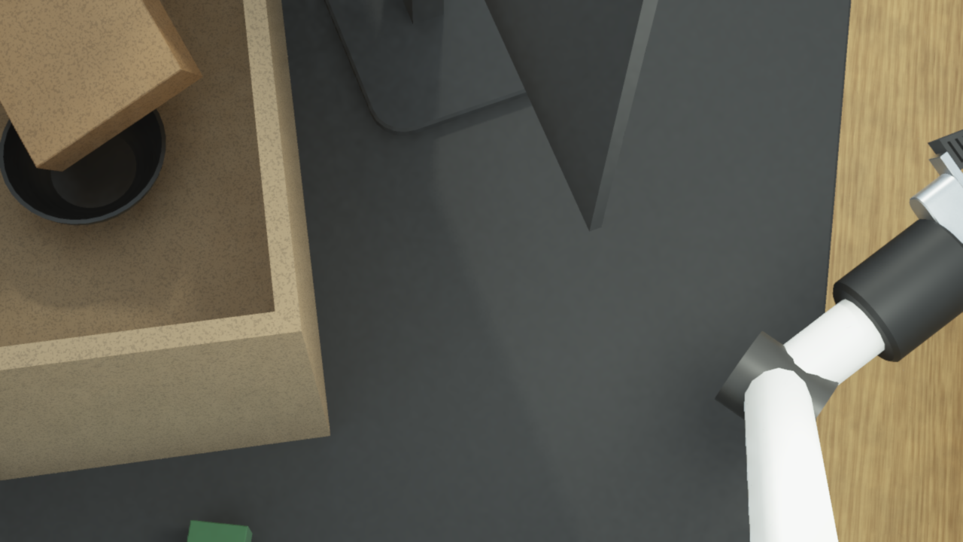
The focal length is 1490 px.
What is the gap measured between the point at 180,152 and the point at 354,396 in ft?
0.740

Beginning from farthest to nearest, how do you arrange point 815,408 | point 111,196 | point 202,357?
point 111,196 > point 815,408 > point 202,357

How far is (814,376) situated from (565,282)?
21.0 cm

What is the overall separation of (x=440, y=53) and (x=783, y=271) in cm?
30.0

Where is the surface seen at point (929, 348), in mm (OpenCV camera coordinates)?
(615, 106, 2050)

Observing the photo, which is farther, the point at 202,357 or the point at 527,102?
the point at 527,102

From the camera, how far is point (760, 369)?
918 mm

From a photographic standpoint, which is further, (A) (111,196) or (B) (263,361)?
(A) (111,196)

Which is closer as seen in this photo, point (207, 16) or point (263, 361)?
point (263, 361)

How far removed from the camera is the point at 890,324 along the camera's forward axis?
0.916m

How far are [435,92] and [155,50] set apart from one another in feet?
0.700

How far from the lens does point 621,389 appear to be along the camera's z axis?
1.034 m

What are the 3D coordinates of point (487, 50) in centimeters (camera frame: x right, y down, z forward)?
(0.4, -16.5, 111.7)

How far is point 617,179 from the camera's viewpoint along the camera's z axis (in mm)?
1092

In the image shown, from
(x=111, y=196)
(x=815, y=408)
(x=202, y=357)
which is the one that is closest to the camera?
(x=202, y=357)

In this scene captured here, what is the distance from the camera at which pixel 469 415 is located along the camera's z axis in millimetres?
1025

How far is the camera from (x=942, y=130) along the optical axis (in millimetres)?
2172

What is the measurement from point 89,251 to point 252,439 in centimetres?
18.8

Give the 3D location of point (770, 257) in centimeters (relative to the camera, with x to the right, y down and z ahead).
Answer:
(20.8, -0.9, 107.3)

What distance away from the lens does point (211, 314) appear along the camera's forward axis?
3.426ft

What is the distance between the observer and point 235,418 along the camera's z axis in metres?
0.947

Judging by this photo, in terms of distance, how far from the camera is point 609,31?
29.20 inches

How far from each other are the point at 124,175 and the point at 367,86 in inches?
7.40
